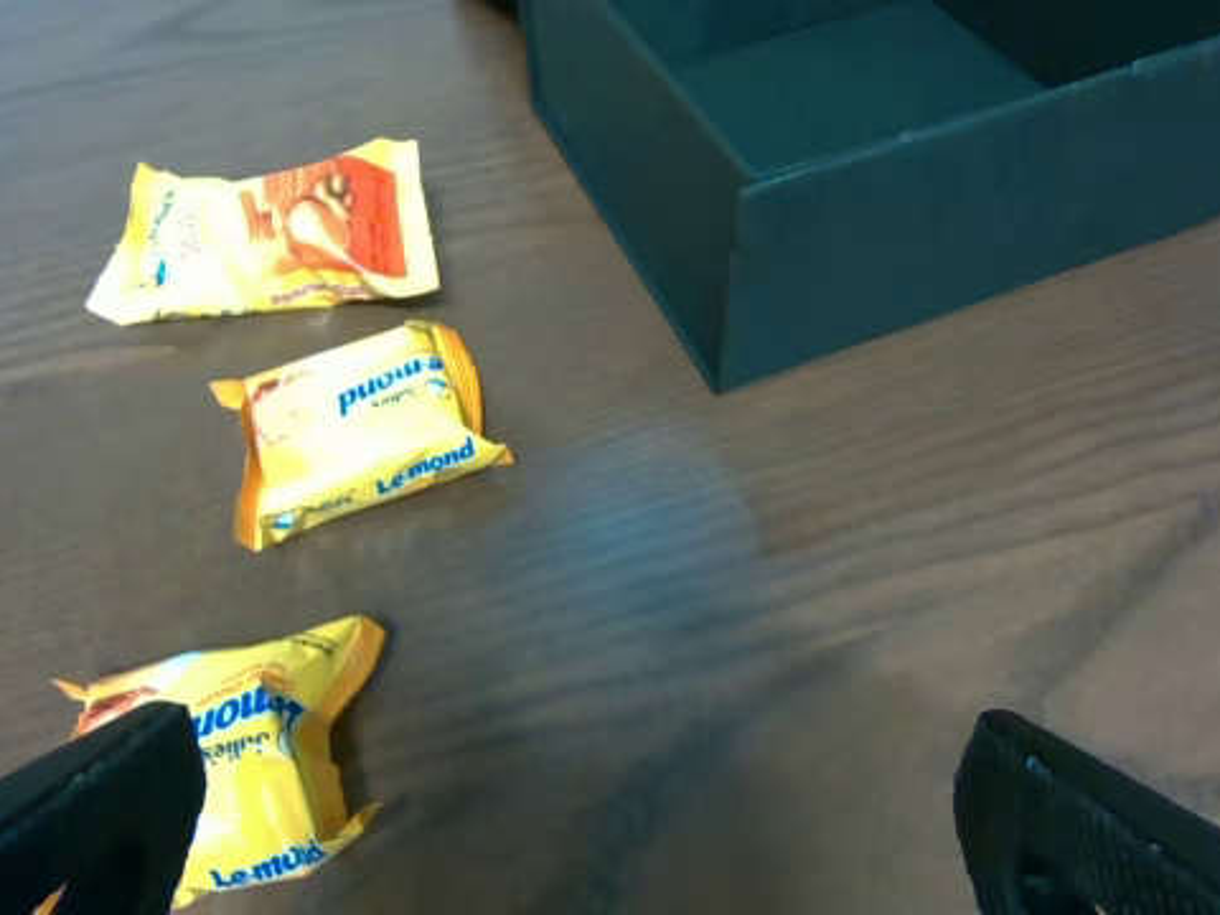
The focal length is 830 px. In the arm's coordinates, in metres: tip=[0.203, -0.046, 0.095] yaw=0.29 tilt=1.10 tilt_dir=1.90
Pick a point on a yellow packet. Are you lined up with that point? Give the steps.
Yellow packet: pixel (303, 237)
Where the gripper would land if lowered straight down: (604, 904)
Gap right in the picture ≈ -0.096 m
Gap up in the picture ≈ 0.198 m
Picture right, in the arm's axes = (cos(yaw), sin(yaw)) = (cos(0.29), sin(0.29)) = (0.958, 0.286)
Picture up, in the arm's axes = (-sin(yaw), cos(yaw)) = (-0.286, 0.958)
Move = gap right * picture right + gap up * picture up = -0.096 * (0.958, 0.286) + 0.198 * (-0.286, 0.958) = (-0.149, 0.162) m
New position = tip + move = (0.203, -0.046) + (-0.149, 0.162) = (0.054, 0.116) m
Distance to move = sqrt((-0.149)^2 + 0.162^2) = 0.220 m
Lined up (within 0.02 m)? 0.220 >= 0.02, so no
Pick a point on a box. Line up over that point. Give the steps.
Box: pixel (857, 161)
Where the gripper would land if lowered straight down: (604, 904)
Gap right in the picture ≈ 0.069 m
Gap up in the picture ≈ 0.151 m
Picture right, in the arm's axes = (cos(yaw), sin(yaw)) = (cos(0.29), sin(0.29)) = (0.958, 0.286)
Picture up, in the arm's axes = (-sin(yaw), cos(yaw)) = (-0.286, 0.958)
Move = gap right * picture right + gap up * picture up = 0.069 * (0.958, 0.286) + 0.151 * (-0.286, 0.958) = (0.023, 0.164) m
New position = tip + move = (0.203, -0.046) + (0.023, 0.164) = (0.226, 0.118) m
Distance to move = sqrt(0.023^2 + 0.164^2) = 0.166 m
Lined up to begin with (within 0.02 m)? 0.166 >= 0.02, so no
